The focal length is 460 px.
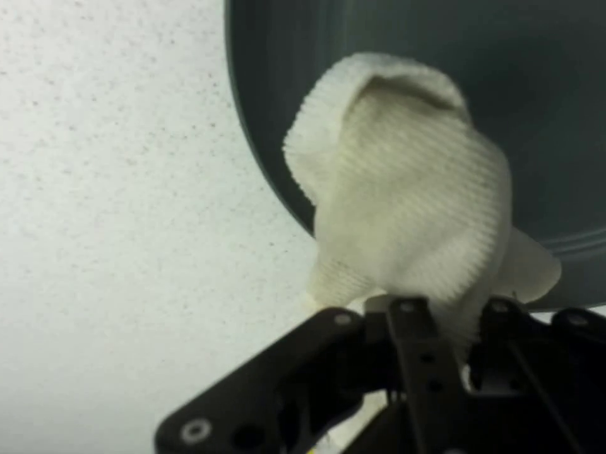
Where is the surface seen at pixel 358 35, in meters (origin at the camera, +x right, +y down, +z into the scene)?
(0.023, -0.079, 0.191)

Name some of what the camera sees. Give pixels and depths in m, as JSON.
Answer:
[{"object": "cloth", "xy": [412, 202], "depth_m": 0.129}]

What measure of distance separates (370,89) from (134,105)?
5.69 inches

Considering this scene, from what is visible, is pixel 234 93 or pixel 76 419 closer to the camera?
pixel 234 93

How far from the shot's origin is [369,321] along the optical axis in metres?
0.128

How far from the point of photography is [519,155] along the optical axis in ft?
0.703

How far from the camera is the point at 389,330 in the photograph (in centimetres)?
11.8

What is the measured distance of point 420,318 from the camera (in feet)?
0.394

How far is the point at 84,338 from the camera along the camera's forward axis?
38.0 cm

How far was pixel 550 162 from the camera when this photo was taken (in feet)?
0.701

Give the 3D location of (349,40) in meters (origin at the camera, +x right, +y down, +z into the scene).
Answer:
(0.020, -0.078, 0.192)

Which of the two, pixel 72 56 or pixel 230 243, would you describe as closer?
pixel 72 56

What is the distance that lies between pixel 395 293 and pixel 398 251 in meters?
0.015

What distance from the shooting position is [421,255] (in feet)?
0.426

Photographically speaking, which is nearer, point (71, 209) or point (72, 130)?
point (72, 130)

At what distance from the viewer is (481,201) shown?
122 millimetres

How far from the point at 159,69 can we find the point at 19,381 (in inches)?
14.52

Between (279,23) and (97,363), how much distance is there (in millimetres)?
335
